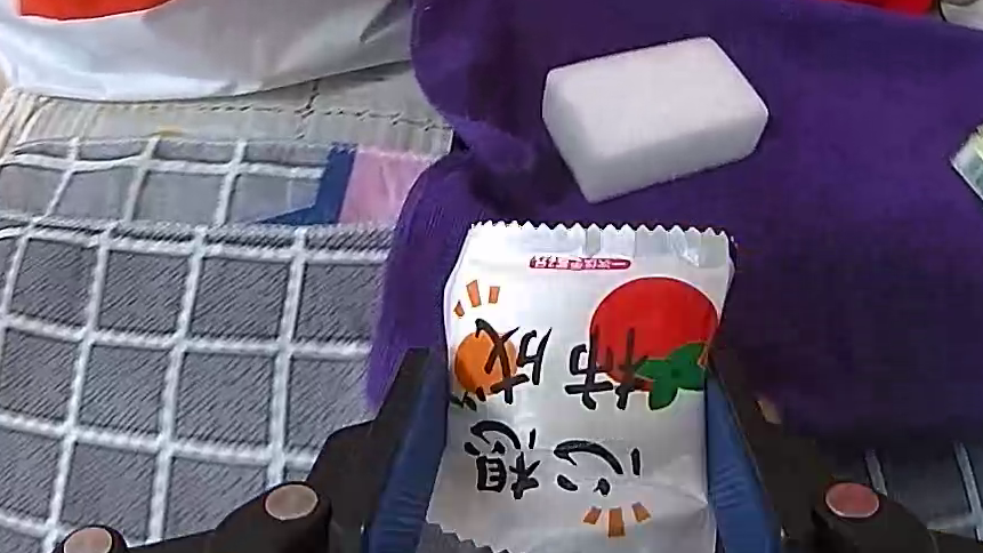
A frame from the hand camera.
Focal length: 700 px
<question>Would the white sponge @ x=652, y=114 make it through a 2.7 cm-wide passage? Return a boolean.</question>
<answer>False</answer>
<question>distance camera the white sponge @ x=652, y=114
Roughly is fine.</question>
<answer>27 cm</answer>
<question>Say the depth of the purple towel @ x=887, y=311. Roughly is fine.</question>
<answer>26 cm</answer>
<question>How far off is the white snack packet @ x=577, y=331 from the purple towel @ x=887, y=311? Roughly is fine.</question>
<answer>19 cm</answer>
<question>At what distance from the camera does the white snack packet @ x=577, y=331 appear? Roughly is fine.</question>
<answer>12 cm</answer>
